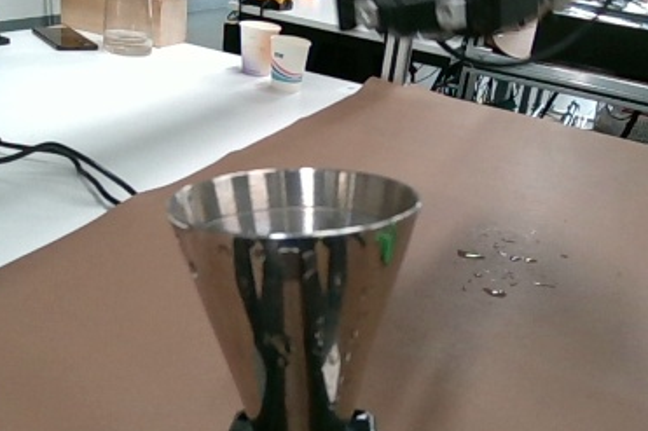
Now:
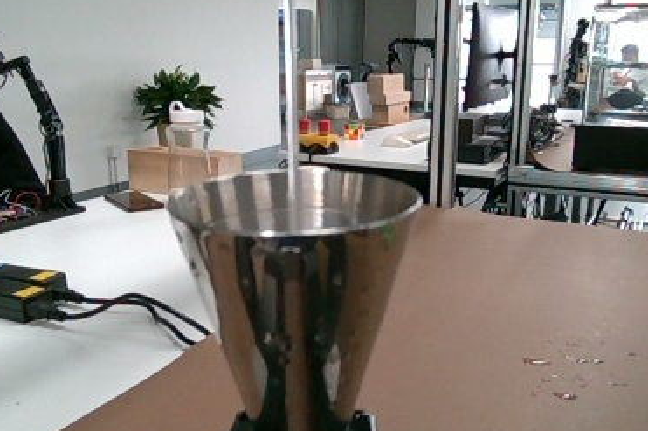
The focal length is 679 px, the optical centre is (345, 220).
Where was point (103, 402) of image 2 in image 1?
[14, 257]
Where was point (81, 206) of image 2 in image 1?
[4, 38]
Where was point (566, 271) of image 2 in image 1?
[511, 164]
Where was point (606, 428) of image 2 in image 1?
[530, 328]
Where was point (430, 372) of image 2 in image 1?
hidden
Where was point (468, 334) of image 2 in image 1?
hidden
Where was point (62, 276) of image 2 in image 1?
out of view
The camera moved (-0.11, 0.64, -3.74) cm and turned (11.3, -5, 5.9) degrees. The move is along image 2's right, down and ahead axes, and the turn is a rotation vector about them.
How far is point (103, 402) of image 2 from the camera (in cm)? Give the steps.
Match in image 1: (14, 257)
Lens distortion: small
Without the rotation = (14, 257) rotated by (-11.3, 5, -5.9) degrees = (87, 422)
Parallax in y = 422 - 402 = 20 px
Pixels from centre = 422 - 220 = 202 px
Depth = (focal length * move down - pixels from centre * move ahead) / parallax = (679 * 0.64 - 202 * (-3.74)) / 20 = (434.56 - (-755.48)) / 20 = 1190.04 / 20 = 59.5 cm
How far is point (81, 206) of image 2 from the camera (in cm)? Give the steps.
Match in image 1: (4, 38)
Lens distortion: small
Without the rotation = (4, 38) rotated by (-11.3, 5, -5.9) degrees = (74, 210)
Parallax in x = 74 - 81 = -7 px, too small to triangulate
Estimated depth: about 134.1 cm
